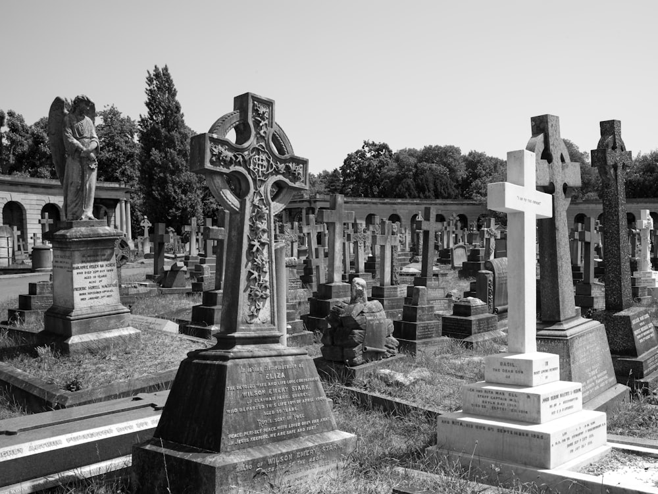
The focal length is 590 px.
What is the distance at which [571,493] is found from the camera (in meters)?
3.72

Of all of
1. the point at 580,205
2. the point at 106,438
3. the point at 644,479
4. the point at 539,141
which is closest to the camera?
the point at 644,479

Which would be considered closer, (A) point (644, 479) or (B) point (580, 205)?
(A) point (644, 479)

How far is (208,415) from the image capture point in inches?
156

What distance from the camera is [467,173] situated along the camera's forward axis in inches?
3056

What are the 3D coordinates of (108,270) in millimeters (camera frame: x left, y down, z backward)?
(3197, 338, -8562)

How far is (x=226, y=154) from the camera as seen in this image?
14.6ft

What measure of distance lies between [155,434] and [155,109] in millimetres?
41884

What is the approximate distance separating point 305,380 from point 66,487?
5.89 feet

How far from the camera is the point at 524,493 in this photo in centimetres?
363

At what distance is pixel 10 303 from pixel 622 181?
43.8ft

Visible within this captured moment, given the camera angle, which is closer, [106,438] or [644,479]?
[644,479]

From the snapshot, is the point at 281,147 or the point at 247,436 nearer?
the point at 247,436

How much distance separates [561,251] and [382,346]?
8.76 ft

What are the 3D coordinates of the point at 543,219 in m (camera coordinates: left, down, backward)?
(-2.36, -0.31, -6.50)

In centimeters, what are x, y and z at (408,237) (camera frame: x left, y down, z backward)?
(-514, -61, -3803)

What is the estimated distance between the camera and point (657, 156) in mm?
65875

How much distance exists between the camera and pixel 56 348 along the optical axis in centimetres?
793

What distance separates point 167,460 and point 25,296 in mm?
8850

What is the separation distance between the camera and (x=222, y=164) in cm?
442

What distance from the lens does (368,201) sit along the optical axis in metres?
61.2

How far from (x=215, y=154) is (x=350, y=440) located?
2347 millimetres

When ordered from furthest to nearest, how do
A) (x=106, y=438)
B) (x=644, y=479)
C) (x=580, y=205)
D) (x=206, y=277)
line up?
(x=580, y=205)
(x=206, y=277)
(x=106, y=438)
(x=644, y=479)
